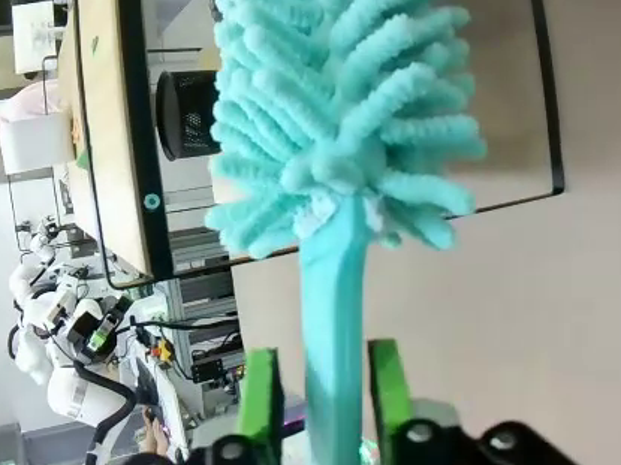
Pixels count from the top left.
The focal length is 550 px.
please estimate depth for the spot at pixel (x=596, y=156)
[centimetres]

42.0 cm

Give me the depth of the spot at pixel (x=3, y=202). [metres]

5.180 m

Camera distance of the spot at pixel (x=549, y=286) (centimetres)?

49.8 cm

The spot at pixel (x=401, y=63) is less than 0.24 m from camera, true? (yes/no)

yes

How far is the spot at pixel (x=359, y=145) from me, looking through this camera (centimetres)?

11.8 cm

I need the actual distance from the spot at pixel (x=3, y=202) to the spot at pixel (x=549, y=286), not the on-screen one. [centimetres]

585.3 cm

